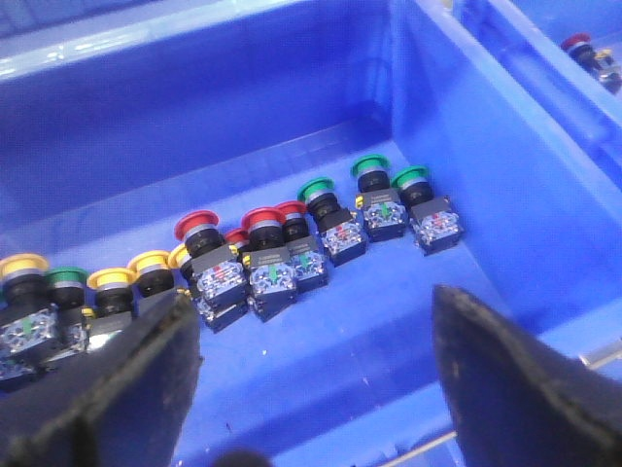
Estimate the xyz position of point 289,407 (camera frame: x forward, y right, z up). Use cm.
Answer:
(36.4, -1.7, -14.8)

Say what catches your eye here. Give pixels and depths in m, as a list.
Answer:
- bin floor (368, 332): 0.394 m
- red button (195, 221): 0.390 m

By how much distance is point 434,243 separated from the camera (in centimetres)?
41.2

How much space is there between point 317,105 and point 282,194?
0.320 ft

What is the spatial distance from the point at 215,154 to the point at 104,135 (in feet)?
0.350

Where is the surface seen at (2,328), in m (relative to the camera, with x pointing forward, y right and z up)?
(0.338, -0.218, -0.082)

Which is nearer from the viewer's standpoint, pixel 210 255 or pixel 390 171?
pixel 210 255

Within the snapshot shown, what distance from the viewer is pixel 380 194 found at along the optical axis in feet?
1.418

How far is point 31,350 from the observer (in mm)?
336

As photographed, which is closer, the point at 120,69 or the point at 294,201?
the point at 120,69

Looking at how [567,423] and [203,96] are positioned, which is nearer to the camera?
[567,423]

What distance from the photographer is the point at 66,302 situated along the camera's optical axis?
37.8 centimetres

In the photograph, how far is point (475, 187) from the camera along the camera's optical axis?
38.5 cm

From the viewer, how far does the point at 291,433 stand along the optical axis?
13.95 inches

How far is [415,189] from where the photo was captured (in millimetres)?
432

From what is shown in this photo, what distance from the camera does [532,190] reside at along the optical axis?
32.1 centimetres

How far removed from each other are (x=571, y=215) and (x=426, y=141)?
169 mm

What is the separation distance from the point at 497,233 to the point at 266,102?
23.7 centimetres
